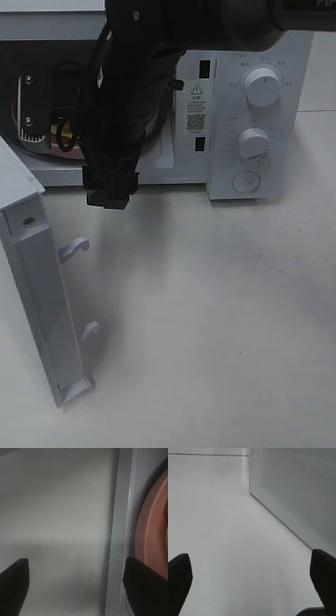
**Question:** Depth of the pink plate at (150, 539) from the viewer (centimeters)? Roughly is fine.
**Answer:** around 20 centimetres

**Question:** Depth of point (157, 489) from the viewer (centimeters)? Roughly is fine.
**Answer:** around 18 centimetres

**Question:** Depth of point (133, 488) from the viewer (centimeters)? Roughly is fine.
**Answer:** around 21 centimetres

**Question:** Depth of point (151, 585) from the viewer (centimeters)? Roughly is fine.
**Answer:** around 9 centimetres

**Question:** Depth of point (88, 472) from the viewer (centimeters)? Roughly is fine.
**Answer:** around 23 centimetres

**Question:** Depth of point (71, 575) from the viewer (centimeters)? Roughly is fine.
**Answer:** around 23 centimetres

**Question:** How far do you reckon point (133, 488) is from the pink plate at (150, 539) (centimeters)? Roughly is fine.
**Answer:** around 6 centimetres

